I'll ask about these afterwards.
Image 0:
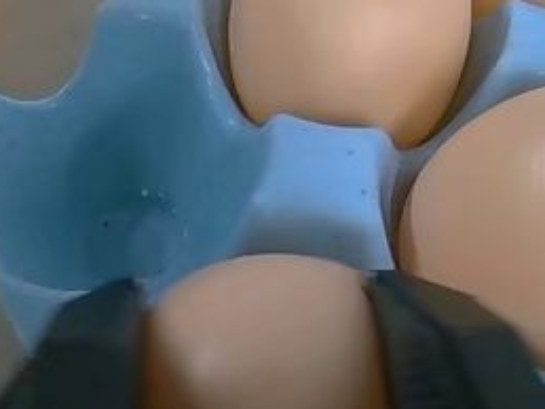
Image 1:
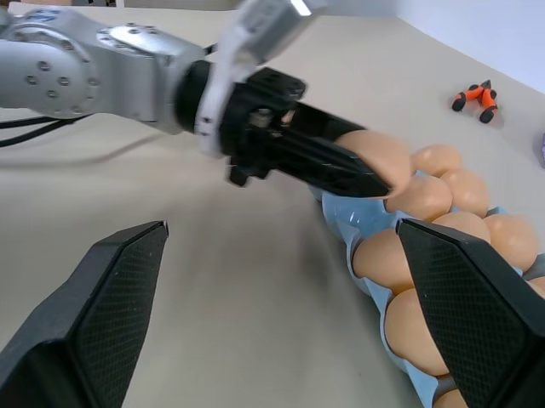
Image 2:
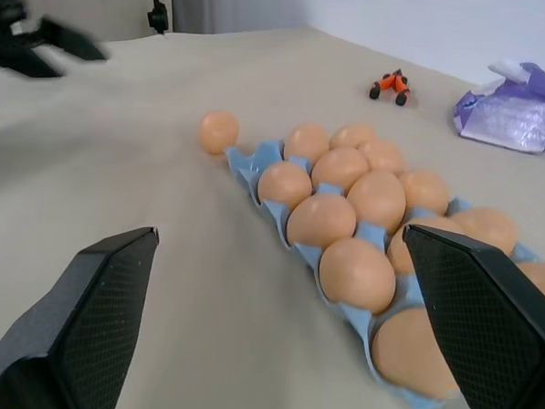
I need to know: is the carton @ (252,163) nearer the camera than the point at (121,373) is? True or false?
False.

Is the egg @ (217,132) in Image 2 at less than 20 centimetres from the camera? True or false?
False.

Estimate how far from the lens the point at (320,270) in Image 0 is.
Roughly 9.4 centimetres.

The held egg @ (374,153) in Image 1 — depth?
Roughly 19.9 centimetres.

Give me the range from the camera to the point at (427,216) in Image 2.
Roughly 24.8 centimetres.

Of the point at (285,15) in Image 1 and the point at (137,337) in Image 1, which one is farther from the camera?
The point at (285,15) in Image 1.

